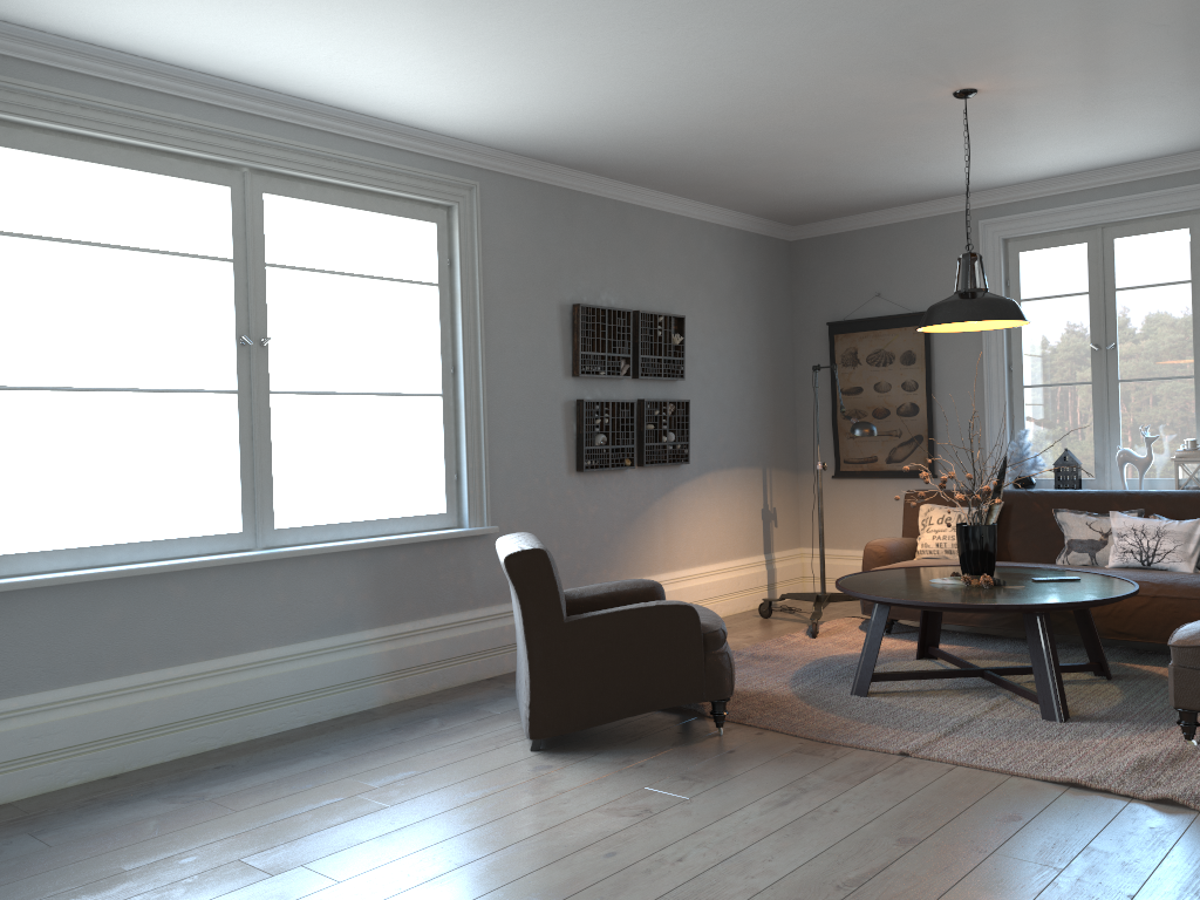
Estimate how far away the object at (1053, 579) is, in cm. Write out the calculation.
Endpoints: (1032, 580), (1080, 578)
Real size ≈ 22.3 cm
Size in the image = √((1080 − 1032)² + (580 − 578)²) = 48 px
Focal length ≈ 1040 px
Depth = focal length × real size / size in the image = 1040 × 22.3 / 48 = 483.2 cm
